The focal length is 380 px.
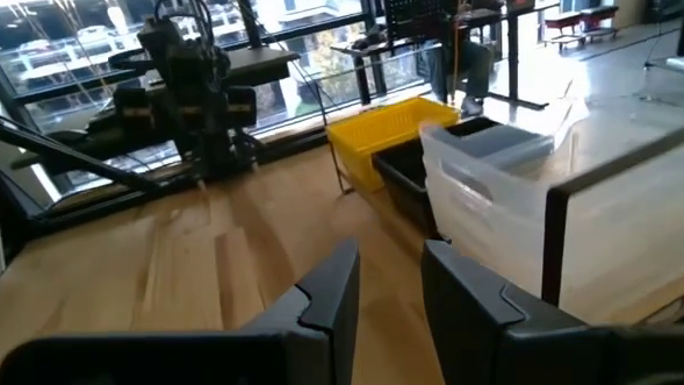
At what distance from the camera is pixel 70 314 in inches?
18.42

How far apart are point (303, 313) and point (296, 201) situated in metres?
0.548

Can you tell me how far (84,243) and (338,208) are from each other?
1.394ft

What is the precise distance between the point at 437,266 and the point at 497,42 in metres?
3.911

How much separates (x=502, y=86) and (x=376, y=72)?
121.4 centimetres

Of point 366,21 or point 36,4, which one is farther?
point 366,21

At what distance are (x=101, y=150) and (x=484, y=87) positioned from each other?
3108 mm

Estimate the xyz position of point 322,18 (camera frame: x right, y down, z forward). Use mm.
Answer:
(-208, -1851, 3982)

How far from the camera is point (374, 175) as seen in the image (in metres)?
0.470

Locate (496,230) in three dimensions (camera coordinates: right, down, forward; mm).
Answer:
(98, 24, 234)

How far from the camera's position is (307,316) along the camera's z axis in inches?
2.44

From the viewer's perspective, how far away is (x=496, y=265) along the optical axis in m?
0.255

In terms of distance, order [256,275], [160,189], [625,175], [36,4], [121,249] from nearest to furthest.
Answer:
[625,175], [256,275], [121,249], [160,189], [36,4]

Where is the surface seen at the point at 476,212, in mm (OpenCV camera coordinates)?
(90, 13, 249)

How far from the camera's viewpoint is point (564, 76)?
3553 millimetres

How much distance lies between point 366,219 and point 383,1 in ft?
7.390

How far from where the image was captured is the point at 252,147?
0.791 meters

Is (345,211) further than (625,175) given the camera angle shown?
Yes

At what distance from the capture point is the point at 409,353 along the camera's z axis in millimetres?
324

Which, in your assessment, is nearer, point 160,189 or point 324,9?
point 160,189

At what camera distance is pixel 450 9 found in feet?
8.441

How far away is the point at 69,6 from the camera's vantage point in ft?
9.284

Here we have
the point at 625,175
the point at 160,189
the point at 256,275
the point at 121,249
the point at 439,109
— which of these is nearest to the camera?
the point at 625,175
